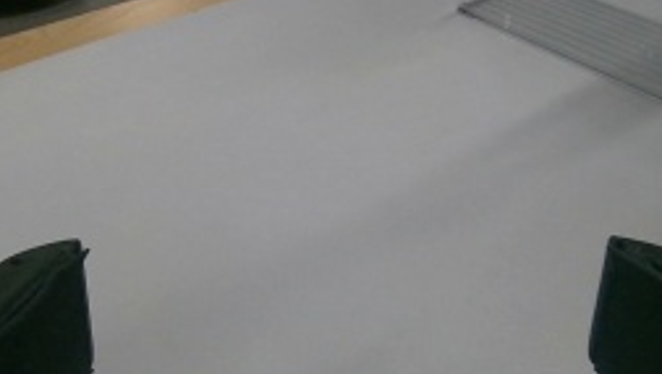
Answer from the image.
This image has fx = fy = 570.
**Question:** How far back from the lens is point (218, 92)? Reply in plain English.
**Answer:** Along the camera's viewing axis, point (218, 92) is 343 millimeters out.

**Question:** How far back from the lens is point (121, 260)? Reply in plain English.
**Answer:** Along the camera's viewing axis, point (121, 260) is 238 millimeters out.

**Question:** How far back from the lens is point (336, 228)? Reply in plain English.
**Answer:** Along the camera's viewing axis, point (336, 228) is 258 millimeters out.

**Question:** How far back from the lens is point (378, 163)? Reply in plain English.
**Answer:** Along the camera's viewing axis, point (378, 163) is 296 millimeters out.

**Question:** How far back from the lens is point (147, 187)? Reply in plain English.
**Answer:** Along the camera's viewing axis, point (147, 187) is 275 millimeters out.

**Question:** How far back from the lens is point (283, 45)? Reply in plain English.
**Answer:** Along the camera's viewing axis, point (283, 45) is 389 millimeters out.

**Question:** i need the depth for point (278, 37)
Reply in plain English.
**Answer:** The camera is separated from point (278, 37) by 397 millimeters.

